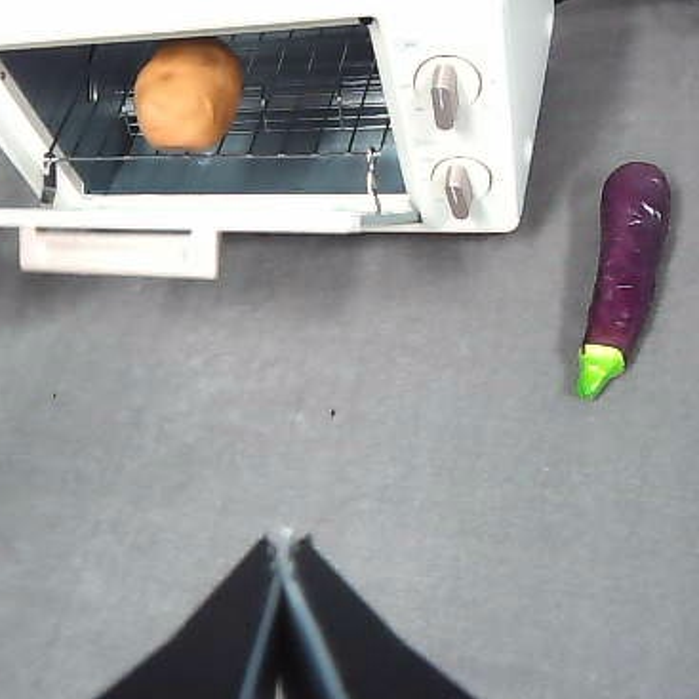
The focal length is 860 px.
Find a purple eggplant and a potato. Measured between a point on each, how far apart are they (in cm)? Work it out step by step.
Purple eggplant: pixel (627, 261), depth ~ 52.7 cm
Potato: pixel (189, 94), depth ~ 52.7 cm
Offset in the image plane ~ 28.7 cm
Depth offset = 52.7 - 52.7 = 0.0 cm
Total distance = sqrt(offset in the image plane**2 + depth offset**2) = sqrt(28.7**2 + 0.0**2) = 28.7 cm
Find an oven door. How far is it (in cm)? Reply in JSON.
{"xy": [164, 218], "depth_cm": 60.4}
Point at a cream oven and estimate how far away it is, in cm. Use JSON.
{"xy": [484, 16], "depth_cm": 43.6}
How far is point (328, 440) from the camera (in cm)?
56.1
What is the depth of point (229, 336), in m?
0.627
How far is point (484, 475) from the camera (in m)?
0.521
